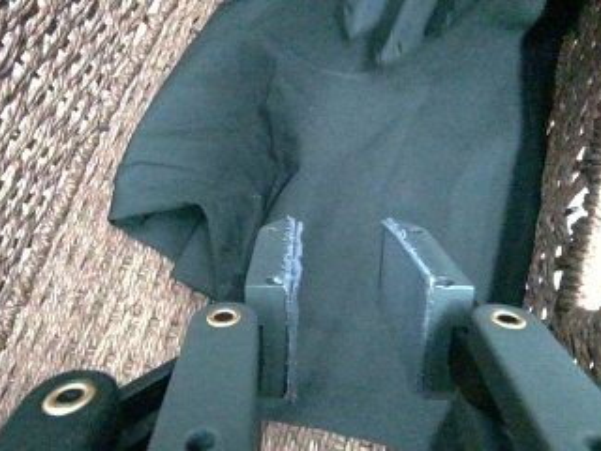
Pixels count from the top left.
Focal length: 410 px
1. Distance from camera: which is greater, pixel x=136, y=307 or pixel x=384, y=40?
Pixel x=136, y=307.
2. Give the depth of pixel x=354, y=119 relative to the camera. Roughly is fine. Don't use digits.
Eighteen centimetres.
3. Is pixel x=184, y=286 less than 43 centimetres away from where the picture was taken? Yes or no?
Yes.
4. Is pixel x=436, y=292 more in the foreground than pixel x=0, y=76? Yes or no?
Yes.
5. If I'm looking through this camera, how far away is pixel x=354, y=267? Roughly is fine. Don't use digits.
Eighteen centimetres.
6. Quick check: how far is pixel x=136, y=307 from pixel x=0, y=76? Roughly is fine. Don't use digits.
Thirteen centimetres.
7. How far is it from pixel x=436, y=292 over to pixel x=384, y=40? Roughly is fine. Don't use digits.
Fifteen centimetres.
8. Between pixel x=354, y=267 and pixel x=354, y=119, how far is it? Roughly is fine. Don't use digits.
Six centimetres.
